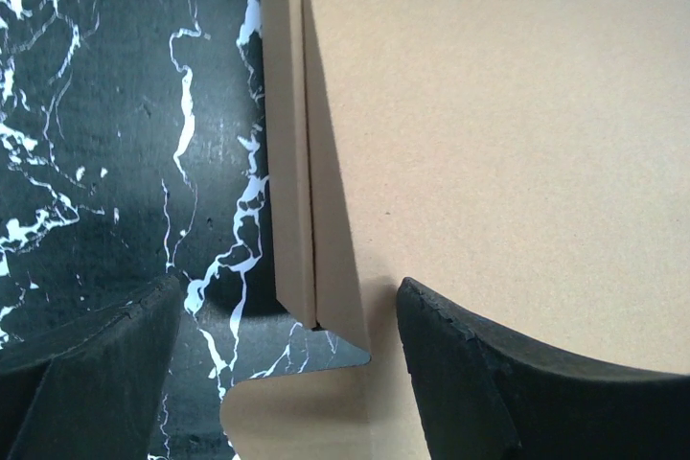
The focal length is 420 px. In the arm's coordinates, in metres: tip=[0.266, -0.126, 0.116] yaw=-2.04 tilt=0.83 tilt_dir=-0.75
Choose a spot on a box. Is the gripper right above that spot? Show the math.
Box: at (488, 133)
Spot straight below the gripper: (239, 248)
Gap right in the picture ≈ 0.094 m
Gap up in the picture ≈ 0.058 m
Picture right, in the arm's axes = (cos(yaw), sin(yaw)) = (cos(-2.04), sin(-2.04)) = (-0.452, -0.892)
Picture up, in the arm's axes = (-sin(yaw), cos(yaw)) = (0.892, -0.452)
Move = gap right * picture right + gap up * picture up = 0.094 * (-0.452, -0.892) + 0.058 * (0.892, -0.452) = (0.009, -0.110) m
Goal = tip + move = (0.266, -0.126) + (0.009, -0.110) = (0.275, -0.236) m
Distance to move = sqrt(0.009^2 + (-0.110)^2) = 0.110 m
Lined up (within 0.02 m)? 0.110 >= 0.02, so no
